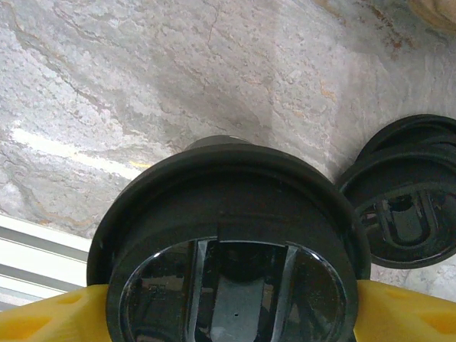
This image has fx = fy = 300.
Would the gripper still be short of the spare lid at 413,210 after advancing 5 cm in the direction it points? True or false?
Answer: True
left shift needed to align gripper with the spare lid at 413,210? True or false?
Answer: False
